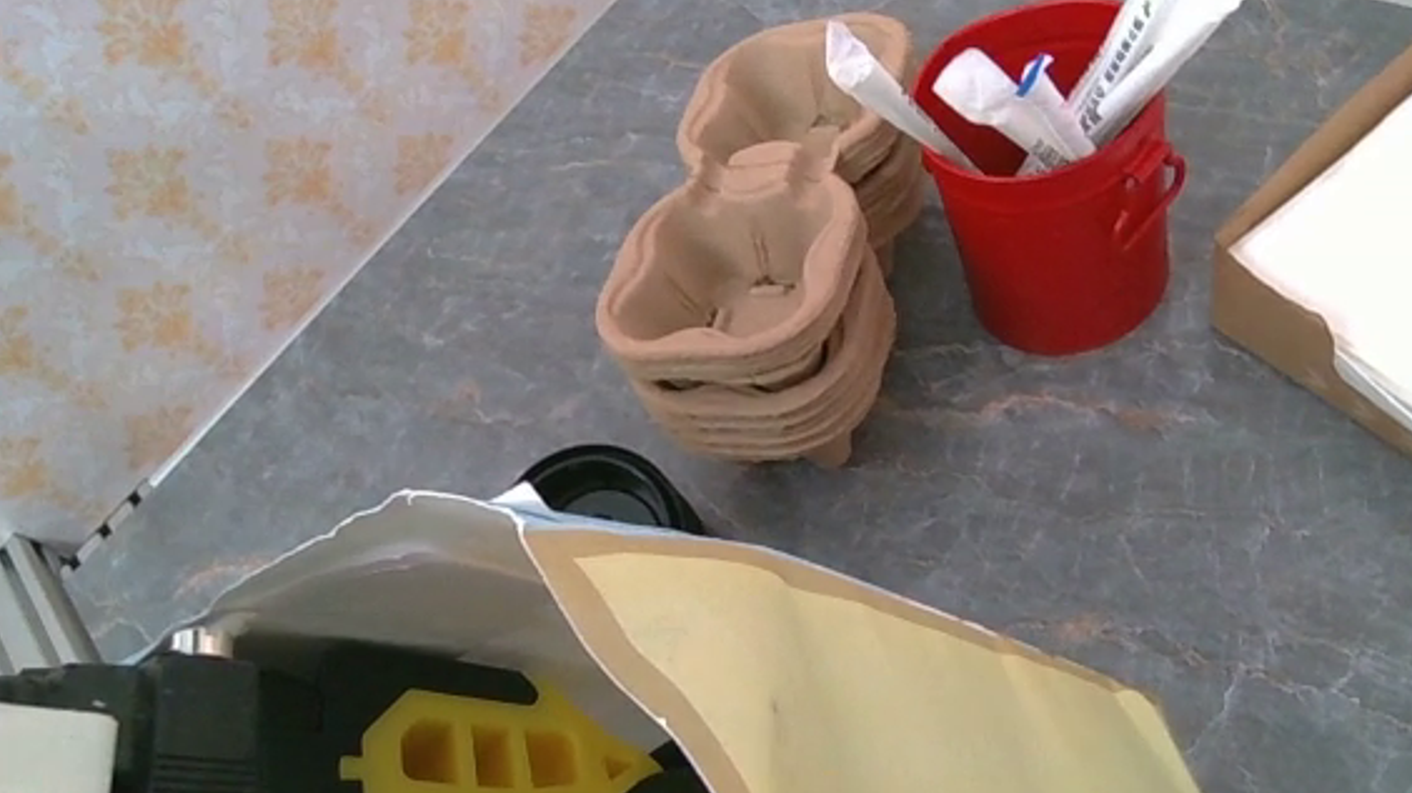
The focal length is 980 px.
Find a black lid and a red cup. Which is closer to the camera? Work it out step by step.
Black lid: at (592, 479), depth ≈ 44.9 cm
Red cup: at (1065, 246), depth ≈ 38.2 cm
Depths: 38.2 < 44.9
Answer: red cup
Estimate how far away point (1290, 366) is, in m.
0.39
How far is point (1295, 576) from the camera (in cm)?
37.2
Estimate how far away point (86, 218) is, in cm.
62.2
